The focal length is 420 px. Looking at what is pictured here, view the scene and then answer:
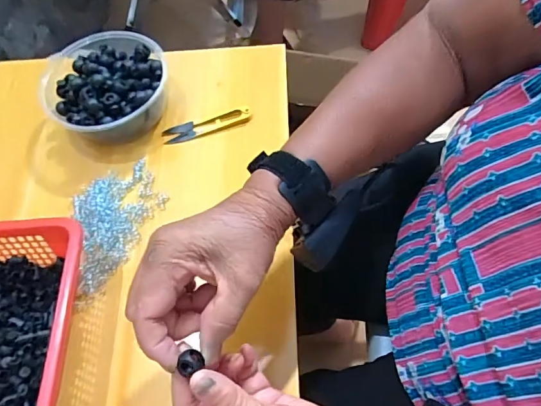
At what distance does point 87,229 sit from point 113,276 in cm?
5.8

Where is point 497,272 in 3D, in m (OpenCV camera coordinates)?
(0.132, 0.040, 0.241)

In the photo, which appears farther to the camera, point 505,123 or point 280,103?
point 280,103

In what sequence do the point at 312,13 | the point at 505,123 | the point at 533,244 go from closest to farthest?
the point at 533,244, the point at 505,123, the point at 312,13

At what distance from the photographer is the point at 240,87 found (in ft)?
1.786

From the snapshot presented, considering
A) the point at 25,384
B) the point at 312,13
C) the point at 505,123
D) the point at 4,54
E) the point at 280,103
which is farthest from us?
the point at 312,13

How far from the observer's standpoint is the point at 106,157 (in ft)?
1.665

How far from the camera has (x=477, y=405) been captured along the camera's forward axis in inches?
10.30

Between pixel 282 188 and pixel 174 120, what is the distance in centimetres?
26.2

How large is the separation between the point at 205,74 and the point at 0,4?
689 mm

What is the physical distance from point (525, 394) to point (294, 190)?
185 mm

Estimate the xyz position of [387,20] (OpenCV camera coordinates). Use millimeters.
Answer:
(298, -463, 1065)

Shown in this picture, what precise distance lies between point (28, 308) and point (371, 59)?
38.1 cm

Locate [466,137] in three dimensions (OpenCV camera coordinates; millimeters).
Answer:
(126, -42, 267)

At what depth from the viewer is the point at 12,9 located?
98.4cm

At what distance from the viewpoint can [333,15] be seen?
131.0 cm

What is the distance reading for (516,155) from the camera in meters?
0.226

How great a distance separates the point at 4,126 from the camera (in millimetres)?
533

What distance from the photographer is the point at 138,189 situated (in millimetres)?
475

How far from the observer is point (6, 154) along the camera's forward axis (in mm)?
516

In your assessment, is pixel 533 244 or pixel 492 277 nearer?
pixel 533 244

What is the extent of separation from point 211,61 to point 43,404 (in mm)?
423

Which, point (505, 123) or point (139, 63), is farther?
point (139, 63)
